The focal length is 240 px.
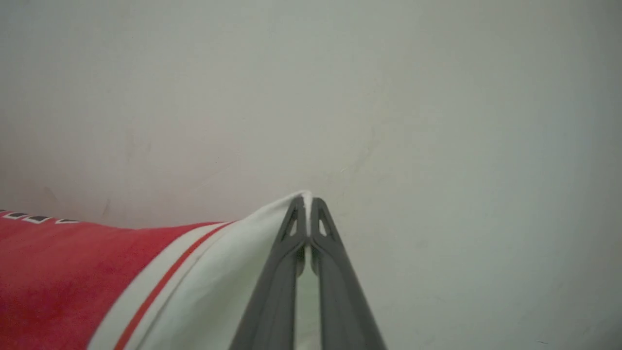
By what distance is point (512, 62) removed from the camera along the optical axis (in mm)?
218

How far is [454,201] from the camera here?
0.267m

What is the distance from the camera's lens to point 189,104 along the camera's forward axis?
0.222m

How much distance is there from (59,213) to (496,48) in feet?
1.566

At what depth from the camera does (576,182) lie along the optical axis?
265 mm

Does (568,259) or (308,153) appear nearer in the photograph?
(308,153)

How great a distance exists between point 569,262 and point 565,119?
0.678 feet

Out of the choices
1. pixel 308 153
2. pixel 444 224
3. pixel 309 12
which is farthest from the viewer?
pixel 444 224

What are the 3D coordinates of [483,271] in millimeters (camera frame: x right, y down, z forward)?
(226, 126, 303)

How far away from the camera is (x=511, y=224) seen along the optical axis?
11.04 inches

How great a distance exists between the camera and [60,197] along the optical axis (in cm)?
24.8

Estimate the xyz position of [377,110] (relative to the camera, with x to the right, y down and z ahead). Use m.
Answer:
(0.066, -0.061, 0.230)

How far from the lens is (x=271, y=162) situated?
24.4 cm

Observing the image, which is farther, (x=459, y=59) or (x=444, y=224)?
(x=444, y=224)

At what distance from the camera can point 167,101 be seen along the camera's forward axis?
220 mm

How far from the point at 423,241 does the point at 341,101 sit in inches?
7.49

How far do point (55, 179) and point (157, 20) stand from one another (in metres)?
0.198

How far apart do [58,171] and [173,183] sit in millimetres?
120

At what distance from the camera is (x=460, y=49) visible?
0.214 meters

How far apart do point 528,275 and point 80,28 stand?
0.567 m

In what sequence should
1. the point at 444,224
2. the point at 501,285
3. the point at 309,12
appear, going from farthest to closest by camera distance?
1. the point at 501,285
2. the point at 444,224
3. the point at 309,12

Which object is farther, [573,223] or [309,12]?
[573,223]

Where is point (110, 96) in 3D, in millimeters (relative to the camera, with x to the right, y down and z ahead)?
(-183, -71, 217)
